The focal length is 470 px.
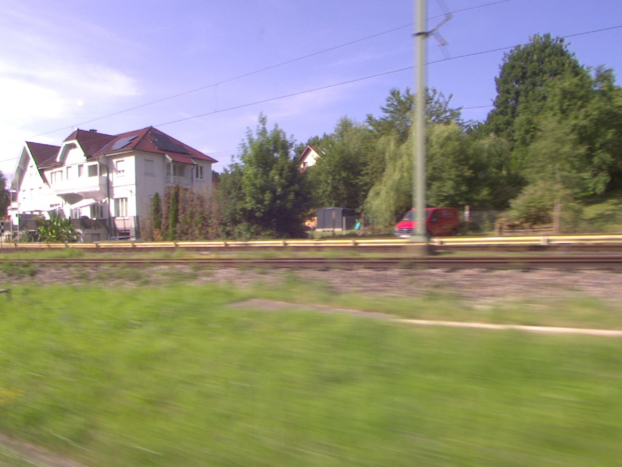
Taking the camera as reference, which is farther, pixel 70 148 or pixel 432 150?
pixel 70 148

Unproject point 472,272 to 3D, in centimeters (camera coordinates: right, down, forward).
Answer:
(297, 69, 874)

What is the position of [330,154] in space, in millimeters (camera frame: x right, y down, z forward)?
(1873, -7397, 46801)

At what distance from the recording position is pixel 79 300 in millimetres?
7836

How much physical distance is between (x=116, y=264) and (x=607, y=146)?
118ft

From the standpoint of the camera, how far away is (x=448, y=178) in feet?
103

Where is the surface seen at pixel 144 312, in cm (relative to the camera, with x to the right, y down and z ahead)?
(-242, 110, 683)

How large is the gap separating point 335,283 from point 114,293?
14.4 feet

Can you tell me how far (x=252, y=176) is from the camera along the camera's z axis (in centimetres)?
2871

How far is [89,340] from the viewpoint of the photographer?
5728 millimetres

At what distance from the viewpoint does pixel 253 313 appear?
21.3ft

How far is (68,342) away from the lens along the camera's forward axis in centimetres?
505

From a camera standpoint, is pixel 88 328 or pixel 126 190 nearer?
pixel 88 328

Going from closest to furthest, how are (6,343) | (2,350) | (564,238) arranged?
(2,350), (6,343), (564,238)

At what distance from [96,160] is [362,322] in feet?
158

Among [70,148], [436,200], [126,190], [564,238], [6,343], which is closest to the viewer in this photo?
[6,343]

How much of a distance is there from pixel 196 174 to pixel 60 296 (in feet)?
142

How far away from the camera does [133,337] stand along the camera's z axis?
18.2ft

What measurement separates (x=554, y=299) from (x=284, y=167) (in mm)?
23662

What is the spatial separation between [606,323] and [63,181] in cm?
5511

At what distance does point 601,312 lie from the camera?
19.8 feet

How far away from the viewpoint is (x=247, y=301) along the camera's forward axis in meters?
7.83

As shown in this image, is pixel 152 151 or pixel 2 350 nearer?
pixel 2 350
